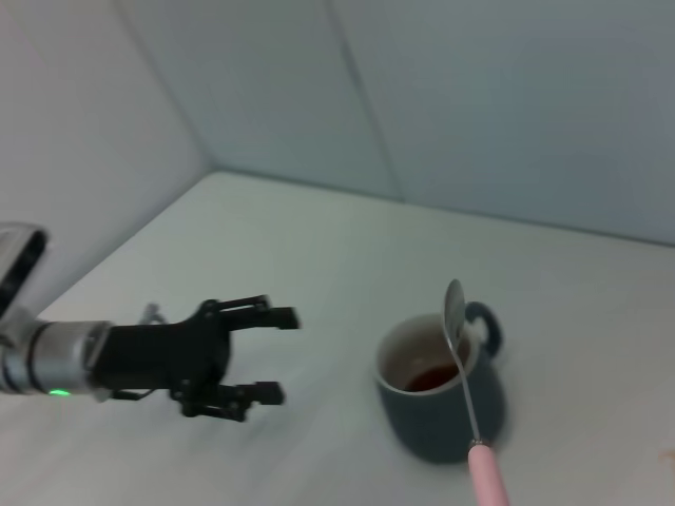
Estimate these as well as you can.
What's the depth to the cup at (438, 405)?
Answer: Roughly 44.4 centimeters.
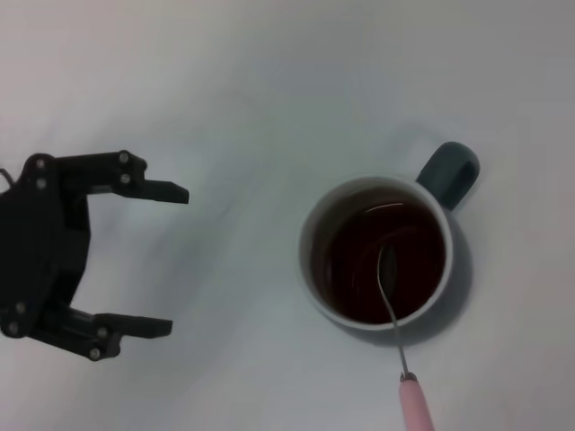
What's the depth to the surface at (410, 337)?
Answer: Roughly 33.2 centimeters.
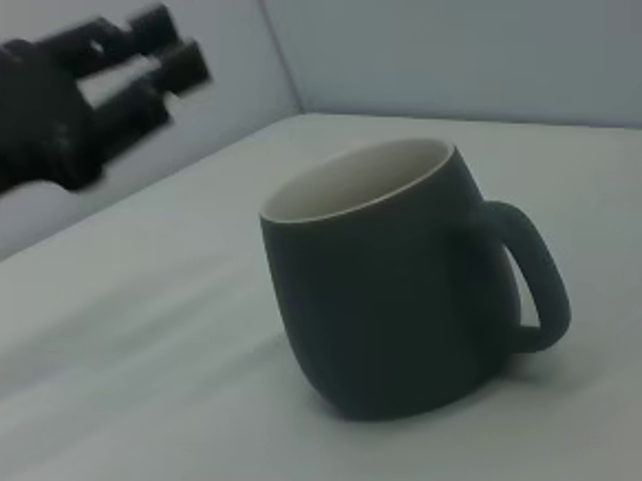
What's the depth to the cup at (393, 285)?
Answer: Roughly 50.0 centimeters.
